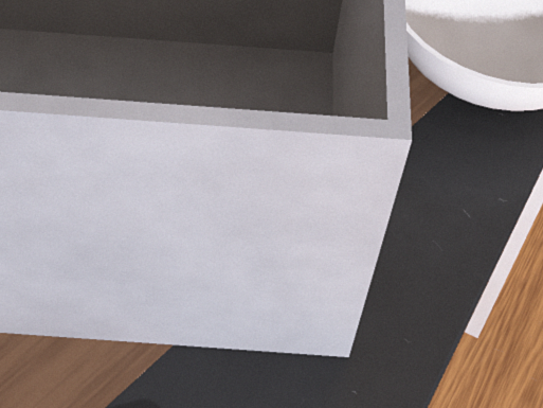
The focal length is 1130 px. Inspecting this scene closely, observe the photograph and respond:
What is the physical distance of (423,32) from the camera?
0.659 metres

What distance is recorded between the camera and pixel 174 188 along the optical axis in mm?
435

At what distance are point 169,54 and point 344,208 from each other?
234 millimetres

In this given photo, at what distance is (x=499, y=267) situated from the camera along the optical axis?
131.5cm

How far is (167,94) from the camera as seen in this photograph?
0.625 meters

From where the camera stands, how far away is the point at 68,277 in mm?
493

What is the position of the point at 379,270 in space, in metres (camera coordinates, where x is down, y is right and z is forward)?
(0.034, 0.054, 0.575)

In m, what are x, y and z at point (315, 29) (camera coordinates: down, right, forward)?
(-0.098, 0.025, 0.636)

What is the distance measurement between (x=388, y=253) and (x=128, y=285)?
0.489 feet

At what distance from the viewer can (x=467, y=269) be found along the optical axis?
22.82 inches

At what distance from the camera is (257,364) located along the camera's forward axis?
540 mm

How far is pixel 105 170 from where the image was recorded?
1.400 ft
